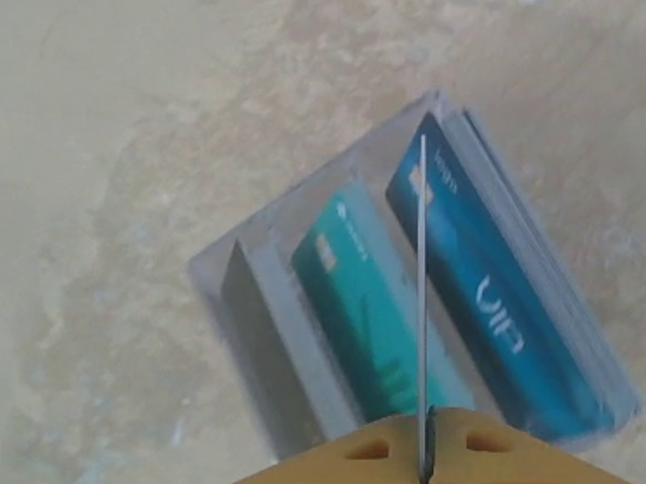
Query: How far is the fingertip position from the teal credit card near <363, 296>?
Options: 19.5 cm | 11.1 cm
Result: 11.1 cm
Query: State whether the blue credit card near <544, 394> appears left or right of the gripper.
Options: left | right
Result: right
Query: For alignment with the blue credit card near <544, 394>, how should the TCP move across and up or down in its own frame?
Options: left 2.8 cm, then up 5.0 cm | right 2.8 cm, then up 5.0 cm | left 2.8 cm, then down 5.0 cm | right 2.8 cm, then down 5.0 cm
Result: right 2.8 cm, then down 5.0 cm
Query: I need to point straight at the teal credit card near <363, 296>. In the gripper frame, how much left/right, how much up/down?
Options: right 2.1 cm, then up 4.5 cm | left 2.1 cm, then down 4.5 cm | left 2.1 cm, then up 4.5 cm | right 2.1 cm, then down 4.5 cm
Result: left 2.1 cm, then down 4.5 cm
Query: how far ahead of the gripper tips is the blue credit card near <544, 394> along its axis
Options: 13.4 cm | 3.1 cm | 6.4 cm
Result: 6.4 cm
